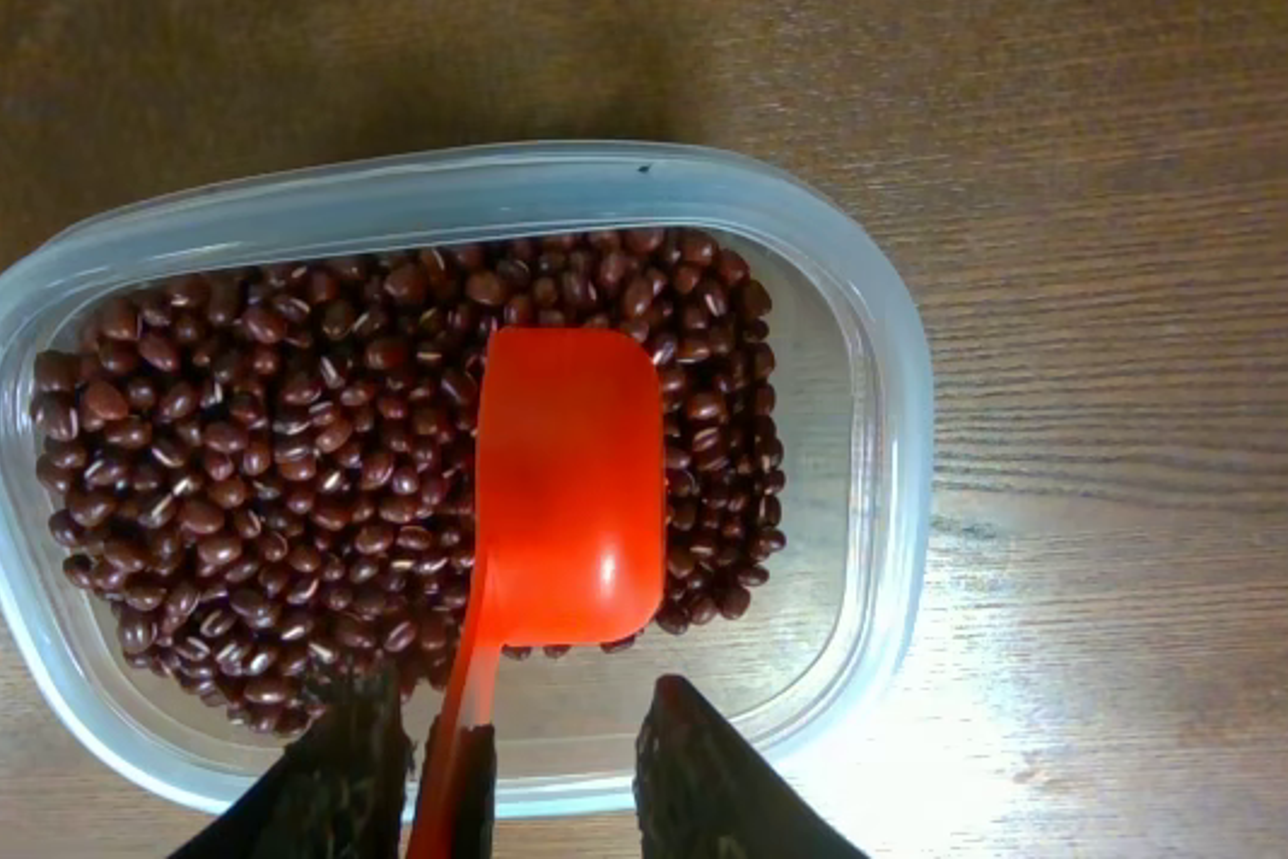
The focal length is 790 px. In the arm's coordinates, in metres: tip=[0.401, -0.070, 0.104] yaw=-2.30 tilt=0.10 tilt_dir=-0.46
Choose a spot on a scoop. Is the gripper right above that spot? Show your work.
Scoop: pixel (568, 462)
Where the gripper would land: (536, 577)
Error right in the image ≈ 0.005 m
Error up in the image ≈ 0.017 m
Image right, in the arm's axes = (cos(yaw), sin(yaw)) = (cos(-2.30), sin(-2.30)) = (-0.666, -0.746)
Image up, in the arm's axes = (-sin(yaw), cos(yaw)) = (0.746, -0.666)
Move = error right × image right + error up × image up = 0.005 × (-0.666, -0.746) + 0.017 × (0.746, -0.666) = (0.009, -0.015) m
Goal = tip + move = (0.401, -0.070) + (0.009, -0.015) = (0.410, -0.085) m
Length of the move = √(0.009² + (-0.015)²) = 0.017 m
Lined up (within 0.02 m)? 0.017 < 0.02, so yes
